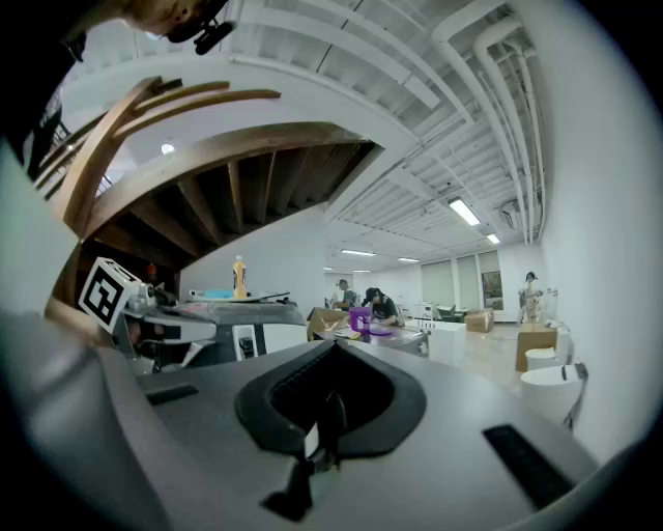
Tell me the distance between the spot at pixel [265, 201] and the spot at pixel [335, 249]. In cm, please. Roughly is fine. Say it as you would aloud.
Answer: three hundred sixty-three centimetres
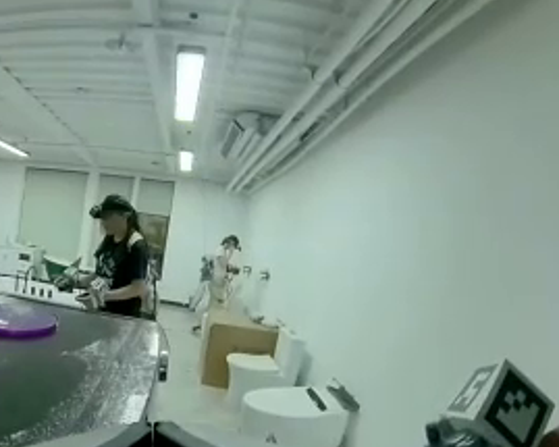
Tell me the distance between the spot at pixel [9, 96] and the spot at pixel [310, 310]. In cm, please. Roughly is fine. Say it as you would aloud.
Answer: three hundred ninety-six centimetres
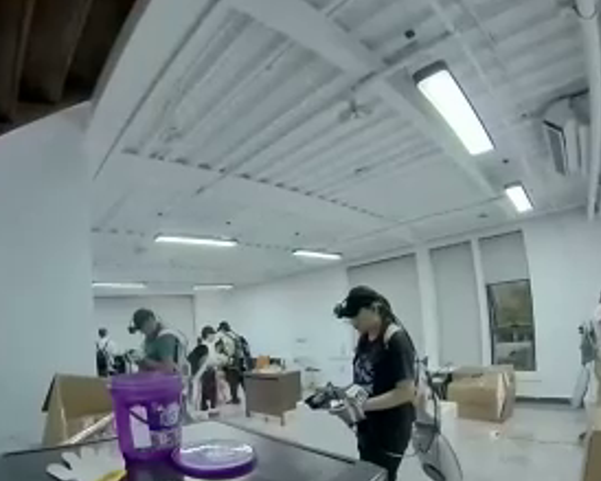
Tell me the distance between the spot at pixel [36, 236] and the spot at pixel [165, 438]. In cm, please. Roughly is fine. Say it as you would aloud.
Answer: one hundred thirty-eight centimetres
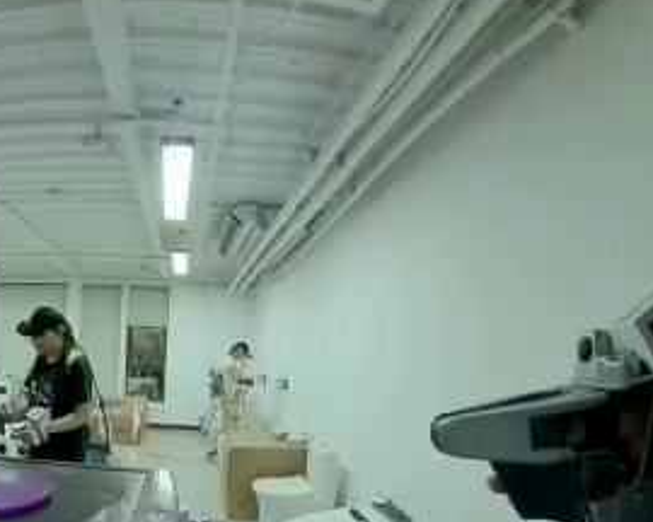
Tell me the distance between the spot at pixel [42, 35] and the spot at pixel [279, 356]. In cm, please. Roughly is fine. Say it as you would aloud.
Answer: three hundred ninety-two centimetres
